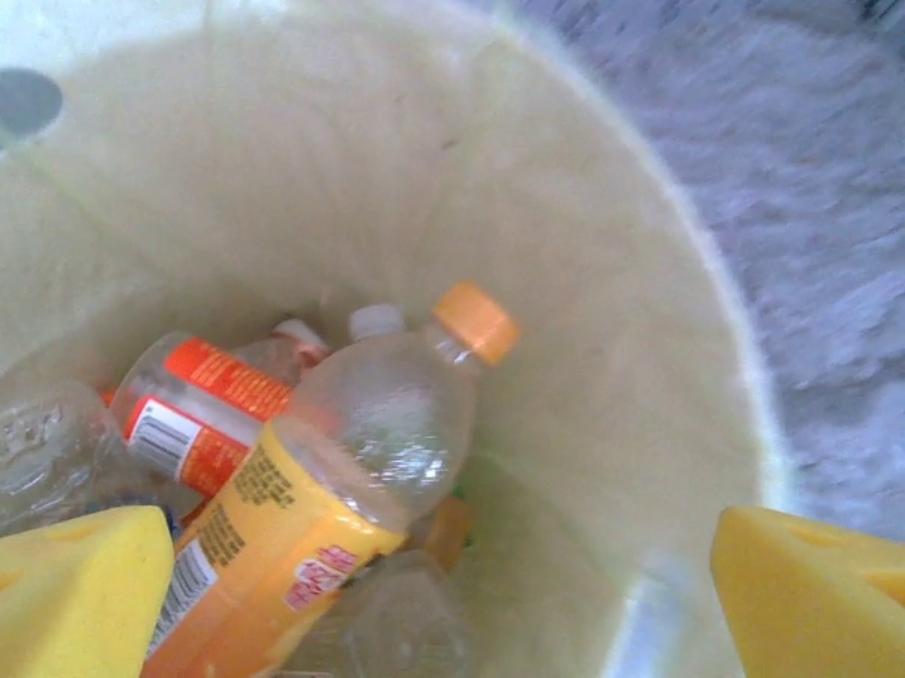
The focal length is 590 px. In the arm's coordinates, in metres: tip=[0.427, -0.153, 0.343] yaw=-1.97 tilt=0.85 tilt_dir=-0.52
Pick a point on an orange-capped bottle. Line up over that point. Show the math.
Orange-capped bottle: pixel (380, 423)
Going straight down, the gripper lands at: (396, 553)
Offset right in the image ~ -0.007 m
Offset up in the image ~ 0.039 m
Image right, in the arm's axes = (cos(yaw), sin(yaw)) = (cos(-1.97), sin(-1.97)) = (-0.389, -0.921)
Image up, in the arm's axes = (-sin(yaw), cos(yaw)) = (0.921, -0.389)
Move = offset right * image right + offset up * image up = -0.007 * (-0.389, -0.921) + 0.039 * (0.921, -0.389) = (0.039, -0.009) m
New position = tip + move = (0.427, -0.153) + (0.039, -0.009) = (0.466, -0.162) m
Distance to move = sqrt(0.039**2 + (-0.009)**2) = 0.040 m
Lined up before moving (within 0.02 m)? 0.040 >= 0.02, so no
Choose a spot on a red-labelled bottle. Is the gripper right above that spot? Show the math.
Red-labelled bottle: pixel (192, 408)
Going straight down, the gripper lands at: (396, 553)
Offset right in the image ~ -0.082 m
Offset up in the image ~ 0.055 m
Image right, in the arm's axes = (cos(yaw), sin(yaw)) = (cos(-1.97), sin(-1.97)) = (-0.389, -0.921)
Image up, in the arm's axes = (-sin(yaw), cos(yaw)) = (0.921, -0.389)
Move = offset right * image right + offset up * image up = -0.082 * (-0.389, -0.921) + 0.055 * (0.921, -0.389) = (0.083, 0.054) m
New position = tip + move = (0.427, -0.153) + (0.083, 0.054) = (0.510, -0.099) m
Distance to move = sqrt(0.083**2 + 0.054**2) = 0.099 m
Lined up (within 0.02 m)? 0.099 >= 0.02, so no
